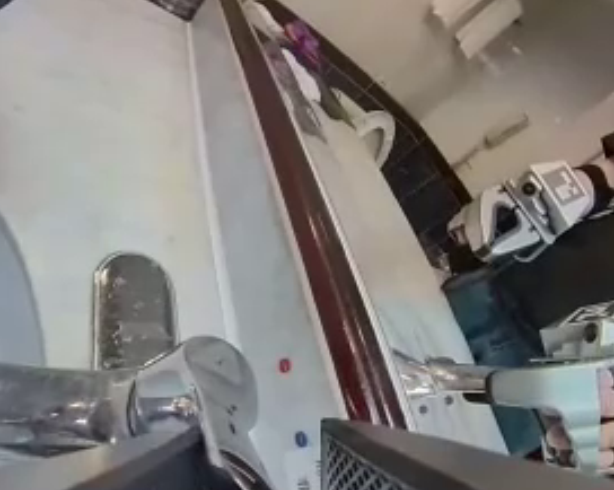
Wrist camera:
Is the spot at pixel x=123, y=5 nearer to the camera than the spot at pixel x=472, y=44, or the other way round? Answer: Looks like the spot at pixel x=123, y=5.
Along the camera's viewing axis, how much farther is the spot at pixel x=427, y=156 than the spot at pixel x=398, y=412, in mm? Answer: Around 1635 mm, I think.
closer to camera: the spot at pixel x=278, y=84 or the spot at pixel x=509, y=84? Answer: The spot at pixel x=278, y=84 is nearer.
